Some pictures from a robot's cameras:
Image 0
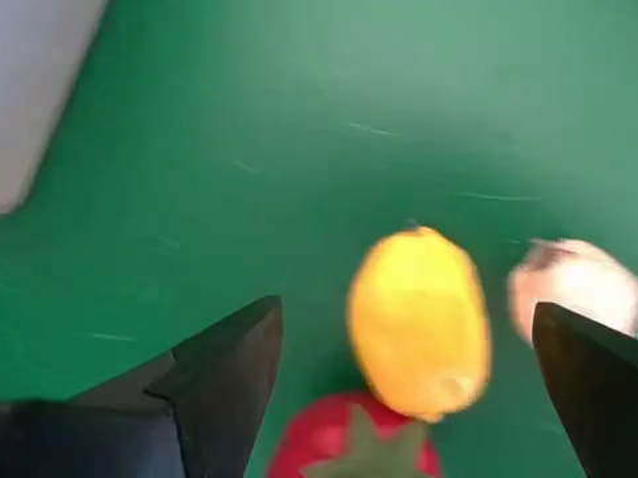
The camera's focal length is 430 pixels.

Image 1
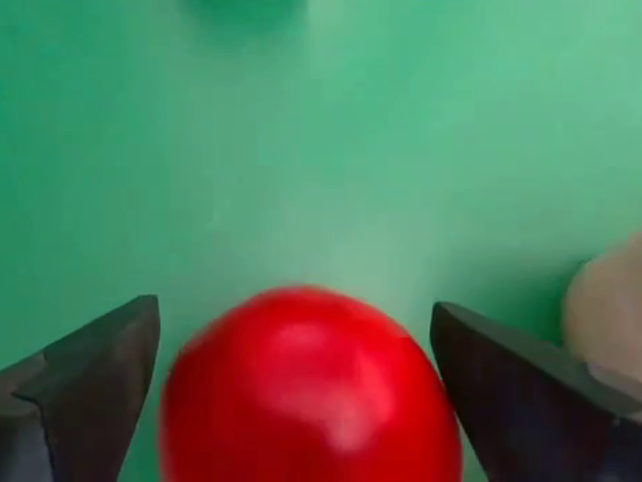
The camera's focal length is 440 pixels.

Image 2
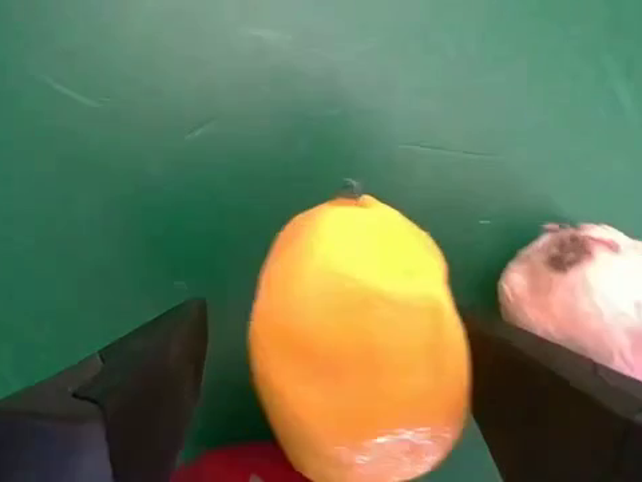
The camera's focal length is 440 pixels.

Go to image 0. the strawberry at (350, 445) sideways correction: 0.02 meters left
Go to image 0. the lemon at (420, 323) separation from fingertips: 0.03 meters
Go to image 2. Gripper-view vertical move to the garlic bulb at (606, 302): up
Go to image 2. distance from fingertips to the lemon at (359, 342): 0.03 meters
